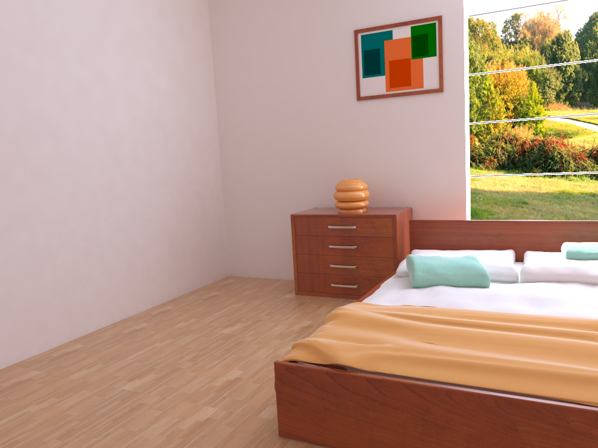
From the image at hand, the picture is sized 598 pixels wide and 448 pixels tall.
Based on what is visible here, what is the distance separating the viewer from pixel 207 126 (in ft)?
14.4

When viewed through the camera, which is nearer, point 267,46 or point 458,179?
point 458,179

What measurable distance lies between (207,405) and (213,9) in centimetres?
339

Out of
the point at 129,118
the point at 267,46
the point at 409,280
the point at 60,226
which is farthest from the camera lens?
the point at 267,46

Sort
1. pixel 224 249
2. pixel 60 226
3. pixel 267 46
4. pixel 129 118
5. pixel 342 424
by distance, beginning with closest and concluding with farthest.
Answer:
pixel 342 424 < pixel 60 226 < pixel 129 118 < pixel 267 46 < pixel 224 249

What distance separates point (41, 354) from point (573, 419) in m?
2.72

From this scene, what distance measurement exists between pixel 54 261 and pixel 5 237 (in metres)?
0.34

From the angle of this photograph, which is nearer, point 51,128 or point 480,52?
point 51,128

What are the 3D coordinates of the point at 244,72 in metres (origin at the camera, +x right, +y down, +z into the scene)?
(-0.45, -1.28, 4.34)

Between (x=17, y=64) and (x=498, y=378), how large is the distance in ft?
9.39

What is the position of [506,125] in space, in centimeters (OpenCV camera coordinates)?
(215, -102, 539)

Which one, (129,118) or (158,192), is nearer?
(129,118)

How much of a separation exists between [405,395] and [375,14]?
296 centimetres

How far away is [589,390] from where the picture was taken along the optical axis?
1546 mm

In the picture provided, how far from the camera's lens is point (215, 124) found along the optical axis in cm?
451

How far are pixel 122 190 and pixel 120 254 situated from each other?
438 mm

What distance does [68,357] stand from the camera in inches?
115

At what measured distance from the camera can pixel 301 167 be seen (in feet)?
13.9

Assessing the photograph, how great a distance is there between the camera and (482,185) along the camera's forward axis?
18.2 ft

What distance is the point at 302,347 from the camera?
2017 mm

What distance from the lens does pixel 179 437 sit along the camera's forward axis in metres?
2.01

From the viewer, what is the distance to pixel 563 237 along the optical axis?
3212mm

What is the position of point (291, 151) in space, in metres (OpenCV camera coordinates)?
(-0.06, -0.60, 4.25)
